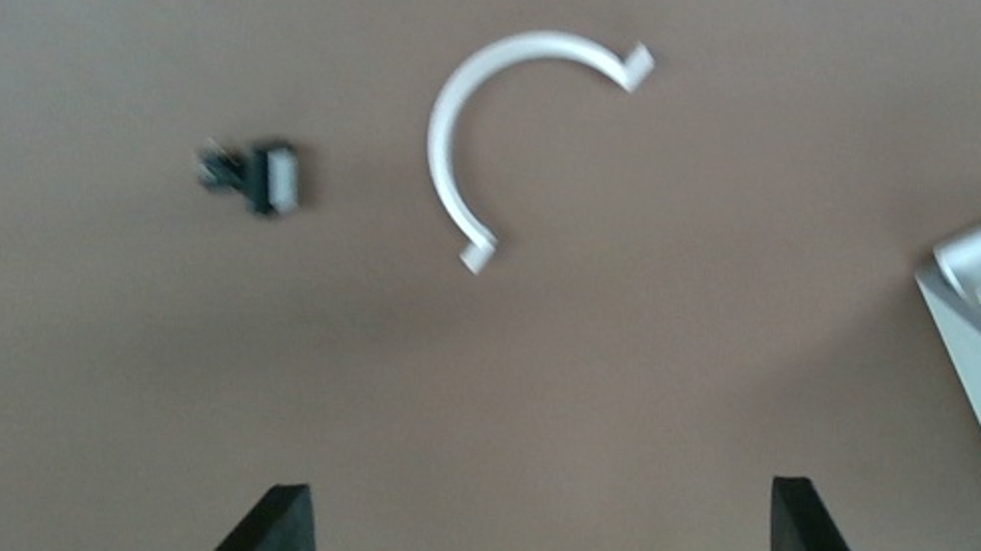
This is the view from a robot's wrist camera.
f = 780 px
Please say if the white curved plastic strip is on the left or right of the tool.
Easy: left.
Find the distance between the white curved plastic strip and the camera.
Its depth is about 53.3 cm.
wrist cam: the white curved plastic strip above or below the jaws' center line, how far
A correction of 13.8 cm up.
